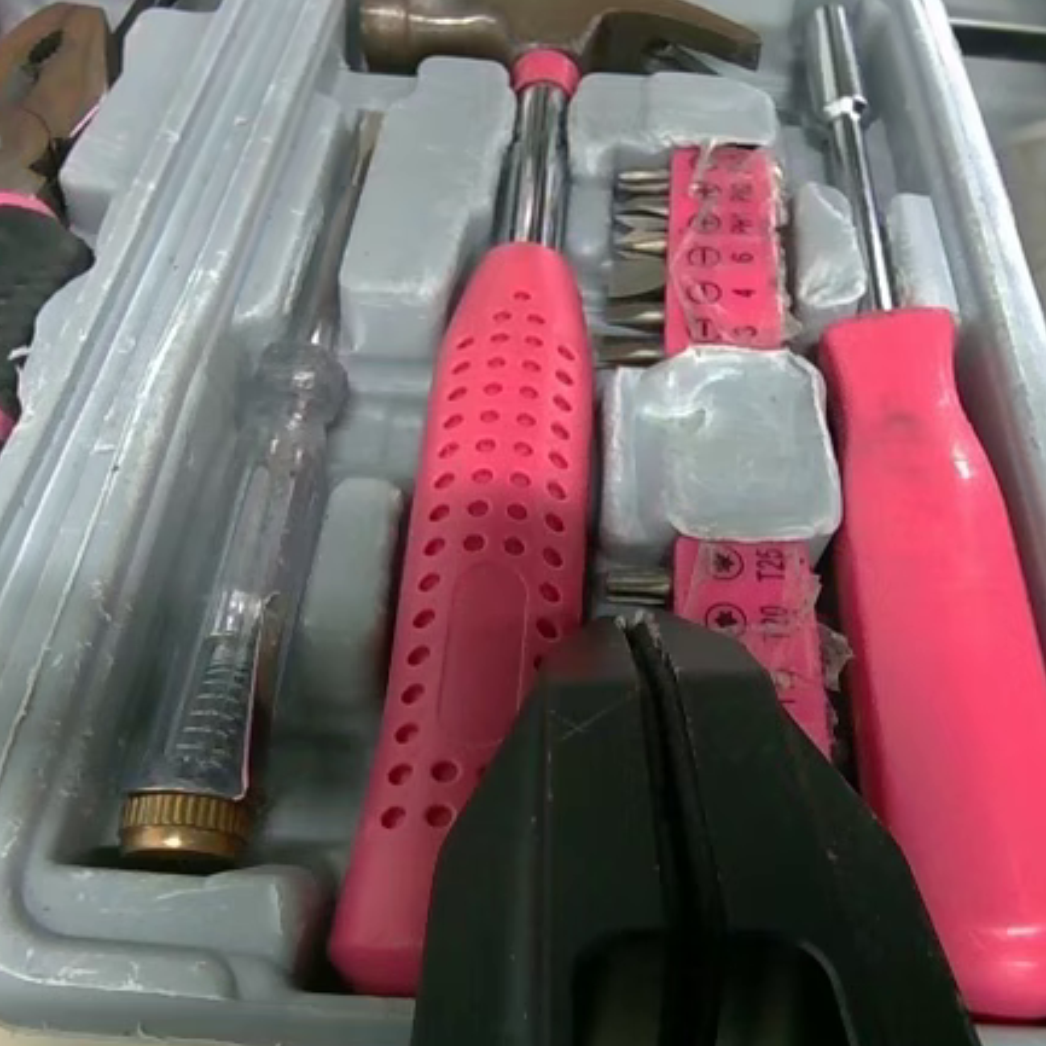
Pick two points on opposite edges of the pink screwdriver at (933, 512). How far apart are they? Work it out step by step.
True size ~ 1.9 cm
Edges: (838, 536), (1000, 496)
Size in the image = sqrt((1000 - 838)**2 + (536 - 496)**2) = 167 px
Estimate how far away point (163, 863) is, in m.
0.092
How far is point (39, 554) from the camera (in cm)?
10.0
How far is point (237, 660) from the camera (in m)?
0.102
